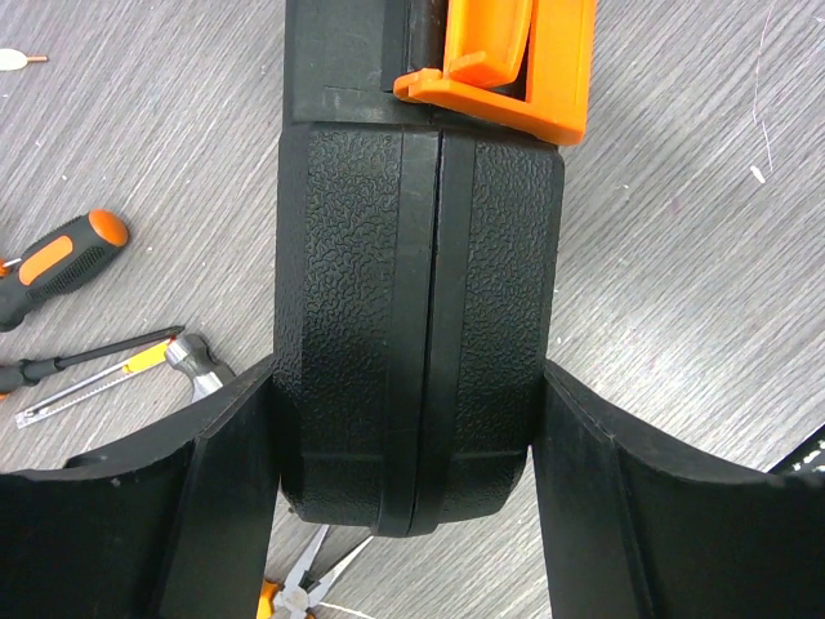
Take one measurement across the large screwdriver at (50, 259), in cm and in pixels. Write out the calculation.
Physical span: about 3.1 cm
Opposite edges: (39, 240), (71, 292)
Span in pixels = sqrt((71 - 39)^2 + (292 - 240)^2) = 61 px
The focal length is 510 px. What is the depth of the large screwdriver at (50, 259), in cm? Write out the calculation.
Distance = focal length * physical span / span in pixels = 510 * 3.1 / 61 = 25.9 cm
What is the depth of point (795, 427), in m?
0.222
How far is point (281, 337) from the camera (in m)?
0.116
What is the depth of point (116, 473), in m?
0.065
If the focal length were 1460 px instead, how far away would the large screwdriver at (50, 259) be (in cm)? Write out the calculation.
Distance = focal length * physical span / span in pixels = 1460 * 3.1 / 61 = 74.2 cm
